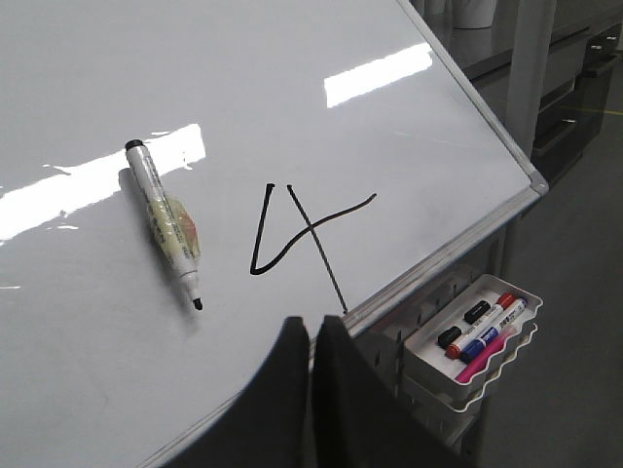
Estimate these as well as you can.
**Question:** Work out whether the spot at pixel x=247, y=392 or the spot at pixel x=291, y=179 is the more distant one.
**Answer:** Between the spot at pixel x=247, y=392 and the spot at pixel x=291, y=179, the more distant from the lens is the spot at pixel x=291, y=179.

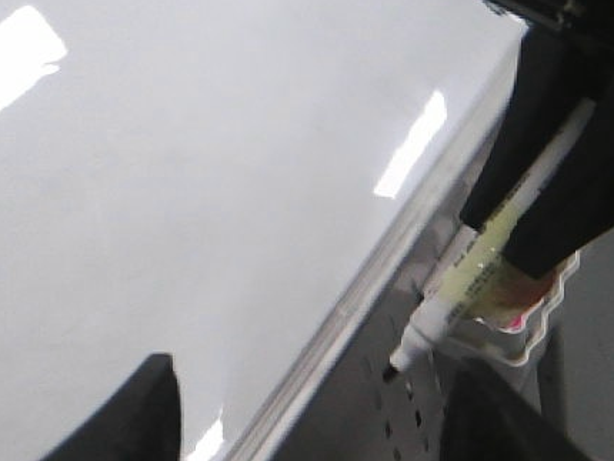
**Question:** Work out whether the spot at pixel x=443, y=132 or the spot at pixel x=177, y=261 is the more distant one.
**Answer:** Between the spot at pixel x=443, y=132 and the spot at pixel x=177, y=261, the more distant from the lens is the spot at pixel x=443, y=132.

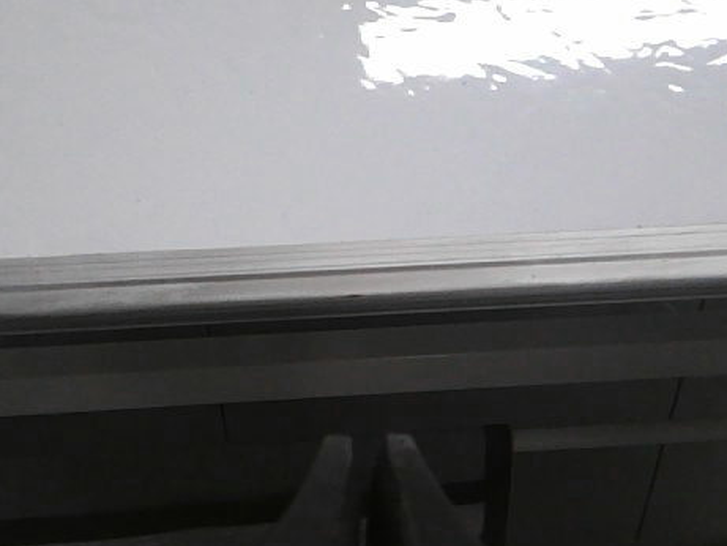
**Question:** Work out whether the spot at pixel x=581, y=373 or the spot at pixel x=360, y=497 is the more distant one.
**Answer:** Between the spot at pixel x=581, y=373 and the spot at pixel x=360, y=497, the more distant from the lens is the spot at pixel x=581, y=373.

